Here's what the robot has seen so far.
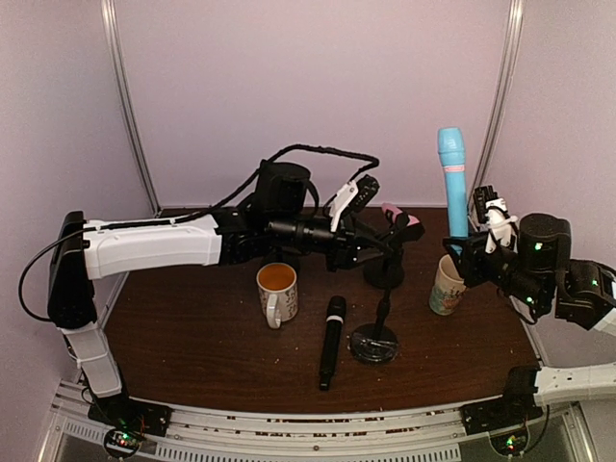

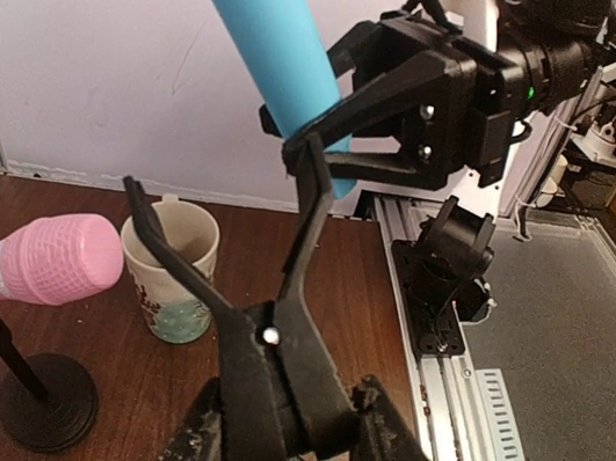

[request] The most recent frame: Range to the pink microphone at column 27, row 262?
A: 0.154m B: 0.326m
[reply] A
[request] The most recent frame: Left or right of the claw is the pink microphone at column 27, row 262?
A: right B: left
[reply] B
